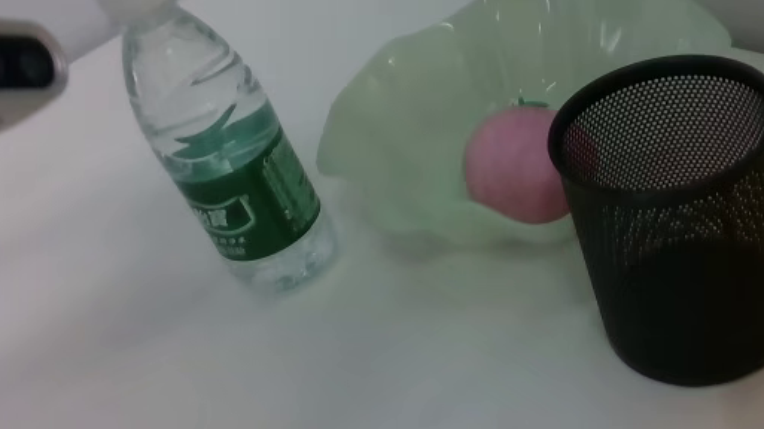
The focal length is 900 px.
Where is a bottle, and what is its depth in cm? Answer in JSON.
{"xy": [206, 116], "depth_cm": 41.5}
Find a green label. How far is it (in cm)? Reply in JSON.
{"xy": [255, 209], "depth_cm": 44.1}
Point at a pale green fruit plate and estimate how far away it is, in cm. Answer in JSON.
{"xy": [520, 45], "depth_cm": 54.6}
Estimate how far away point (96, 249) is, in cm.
56.8
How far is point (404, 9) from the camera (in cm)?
71.0
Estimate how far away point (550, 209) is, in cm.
42.5
